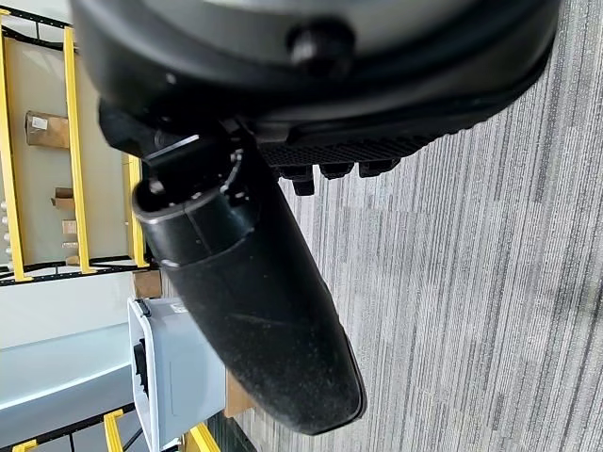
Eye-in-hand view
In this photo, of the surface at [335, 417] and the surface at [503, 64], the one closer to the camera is the surface at [503, 64].
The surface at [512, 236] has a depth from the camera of 52 cm.
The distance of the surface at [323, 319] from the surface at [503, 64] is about 7 cm.
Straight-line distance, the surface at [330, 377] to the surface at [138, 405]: 158 cm.
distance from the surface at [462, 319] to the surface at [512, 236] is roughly 20 cm
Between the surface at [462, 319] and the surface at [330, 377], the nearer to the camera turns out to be the surface at [330, 377].
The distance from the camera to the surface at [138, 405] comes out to 128 cm.
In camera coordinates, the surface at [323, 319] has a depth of 8 cm.
